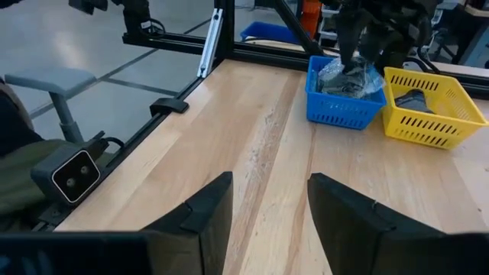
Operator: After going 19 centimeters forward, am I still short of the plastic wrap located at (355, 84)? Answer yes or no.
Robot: yes
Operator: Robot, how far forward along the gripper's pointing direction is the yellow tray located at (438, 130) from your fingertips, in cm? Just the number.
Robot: 22.1
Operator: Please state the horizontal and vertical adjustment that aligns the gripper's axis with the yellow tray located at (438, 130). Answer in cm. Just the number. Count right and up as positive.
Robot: 24.7, -5.2
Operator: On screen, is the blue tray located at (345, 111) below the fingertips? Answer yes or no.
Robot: no
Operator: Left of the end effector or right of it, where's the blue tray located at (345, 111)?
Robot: right
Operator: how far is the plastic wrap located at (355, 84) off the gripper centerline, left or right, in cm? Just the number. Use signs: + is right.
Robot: 15.0
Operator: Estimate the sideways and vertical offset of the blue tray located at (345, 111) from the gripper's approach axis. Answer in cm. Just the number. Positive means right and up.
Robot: 13.2, -3.6
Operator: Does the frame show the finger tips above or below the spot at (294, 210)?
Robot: above
